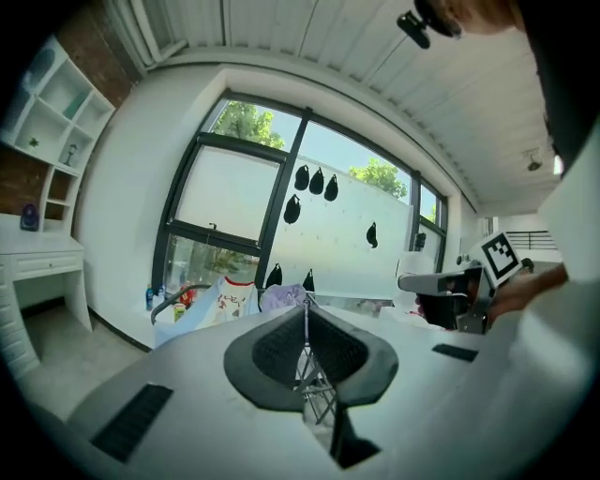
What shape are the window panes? The window panes are rectangular, though the lens makes them look curved.
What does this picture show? A fisheye view of a bright room shows a dark cap-like item on a pale table, with similar dark items hanging by large windows and a hand-held gripper at the right.
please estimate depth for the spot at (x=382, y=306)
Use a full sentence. The camera sees the spot at (x=382, y=306) at a depth of 1.55 meters.
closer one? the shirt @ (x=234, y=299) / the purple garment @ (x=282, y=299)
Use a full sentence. Depth-wise, of the shirt @ (x=234, y=299) and the purple garment @ (x=282, y=299), the nearer is the shirt.
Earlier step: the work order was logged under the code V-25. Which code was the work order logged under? V-25
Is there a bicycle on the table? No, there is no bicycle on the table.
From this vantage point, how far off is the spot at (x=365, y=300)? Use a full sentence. Measured from the camera, the spot at (x=365, y=300) is 1.46 meters away.
